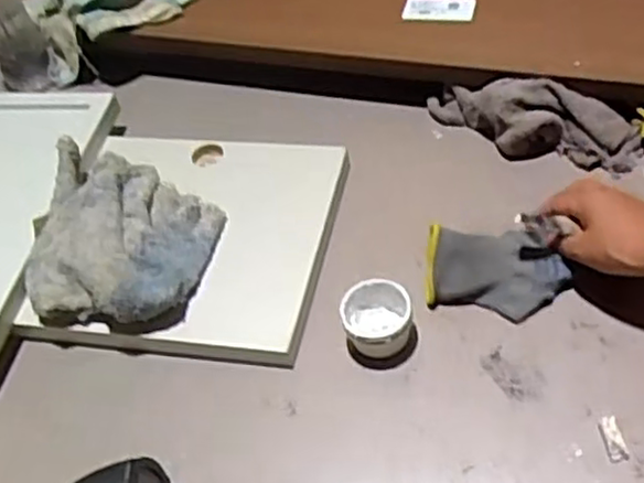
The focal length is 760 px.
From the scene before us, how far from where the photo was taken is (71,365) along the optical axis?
67.5 cm

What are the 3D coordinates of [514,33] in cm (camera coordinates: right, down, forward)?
(19.9, -21.5, 78.0)

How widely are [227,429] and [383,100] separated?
0.40 meters

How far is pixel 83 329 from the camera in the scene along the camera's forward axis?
67.9cm

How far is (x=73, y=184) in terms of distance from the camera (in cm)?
73.5

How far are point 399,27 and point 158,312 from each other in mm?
410

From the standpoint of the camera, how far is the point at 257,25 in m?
0.86

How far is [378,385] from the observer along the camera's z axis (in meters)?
0.63

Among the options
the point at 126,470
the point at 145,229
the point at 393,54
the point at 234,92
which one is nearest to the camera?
the point at 126,470

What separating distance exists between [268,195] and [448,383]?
265 mm

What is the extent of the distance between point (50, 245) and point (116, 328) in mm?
103

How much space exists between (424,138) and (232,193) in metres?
0.21

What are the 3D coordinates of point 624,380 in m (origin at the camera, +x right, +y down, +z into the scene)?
(0.238, 0.110, 0.588)

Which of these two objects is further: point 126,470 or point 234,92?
point 234,92

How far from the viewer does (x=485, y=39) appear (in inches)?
30.69

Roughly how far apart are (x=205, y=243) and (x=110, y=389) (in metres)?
0.15

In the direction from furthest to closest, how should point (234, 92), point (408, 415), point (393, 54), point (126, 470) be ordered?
point (234, 92), point (393, 54), point (408, 415), point (126, 470)

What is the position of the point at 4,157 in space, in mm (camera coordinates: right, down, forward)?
(-332, -88, 812)

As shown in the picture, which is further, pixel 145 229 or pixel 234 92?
pixel 234 92

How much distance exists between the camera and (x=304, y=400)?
62.5 cm

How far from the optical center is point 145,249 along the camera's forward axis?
682 mm

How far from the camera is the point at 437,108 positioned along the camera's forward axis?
0.80m

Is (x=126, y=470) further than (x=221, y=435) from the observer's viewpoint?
No
